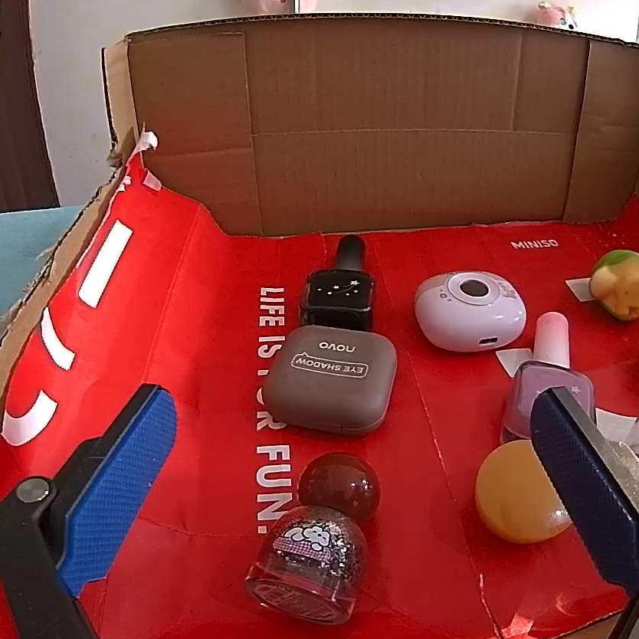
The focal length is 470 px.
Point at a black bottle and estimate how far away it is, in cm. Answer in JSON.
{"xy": [340, 293], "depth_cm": 22.0}
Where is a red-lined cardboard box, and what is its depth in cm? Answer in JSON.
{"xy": [217, 308], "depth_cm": 23.5}
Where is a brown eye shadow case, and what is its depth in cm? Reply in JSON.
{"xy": [333, 378], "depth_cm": 17.5}
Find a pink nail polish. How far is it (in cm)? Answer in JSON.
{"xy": [543, 376], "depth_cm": 17.2}
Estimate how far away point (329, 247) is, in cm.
29.0
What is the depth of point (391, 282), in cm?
26.0
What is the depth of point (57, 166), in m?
1.158
